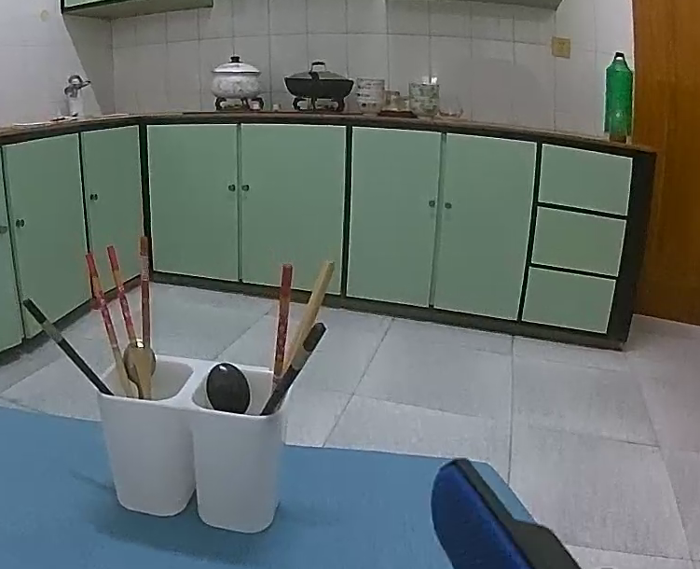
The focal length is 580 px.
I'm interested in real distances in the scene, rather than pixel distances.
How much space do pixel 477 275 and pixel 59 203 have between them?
156.1 cm

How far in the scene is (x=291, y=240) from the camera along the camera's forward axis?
2.309 metres

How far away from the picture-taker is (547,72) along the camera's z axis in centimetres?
232.4

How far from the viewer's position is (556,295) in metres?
2.096

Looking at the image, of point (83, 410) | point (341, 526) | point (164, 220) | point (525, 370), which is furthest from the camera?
point (164, 220)

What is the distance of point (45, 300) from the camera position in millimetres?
1814

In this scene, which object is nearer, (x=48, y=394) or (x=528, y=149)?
(x=48, y=394)

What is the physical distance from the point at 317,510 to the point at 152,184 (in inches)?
86.08

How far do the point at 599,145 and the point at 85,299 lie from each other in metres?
2.021

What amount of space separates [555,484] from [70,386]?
4.581ft

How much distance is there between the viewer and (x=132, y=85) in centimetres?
279.4

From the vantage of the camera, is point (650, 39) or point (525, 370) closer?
point (525, 370)

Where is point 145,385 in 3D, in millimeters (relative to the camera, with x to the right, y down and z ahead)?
(-164, 83, 441)

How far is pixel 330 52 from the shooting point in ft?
8.290

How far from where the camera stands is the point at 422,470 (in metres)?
0.530

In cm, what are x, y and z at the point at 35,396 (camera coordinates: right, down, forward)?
(-91.3, 33.4, 148.5)

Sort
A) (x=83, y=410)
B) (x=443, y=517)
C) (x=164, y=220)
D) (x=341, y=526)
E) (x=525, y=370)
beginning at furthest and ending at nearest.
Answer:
(x=164, y=220)
(x=525, y=370)
(x=83, y=410)
(x=341, y=526)
(x=443, y=517)

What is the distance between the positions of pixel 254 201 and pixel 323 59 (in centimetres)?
80.4

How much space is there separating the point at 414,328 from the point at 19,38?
2.119 m

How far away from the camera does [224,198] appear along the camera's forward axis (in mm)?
2322

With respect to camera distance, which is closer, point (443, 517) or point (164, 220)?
point (443, 517)

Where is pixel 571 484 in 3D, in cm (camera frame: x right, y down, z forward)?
(58.5, 48.0, 131.5)

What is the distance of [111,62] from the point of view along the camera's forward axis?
2.768 meters
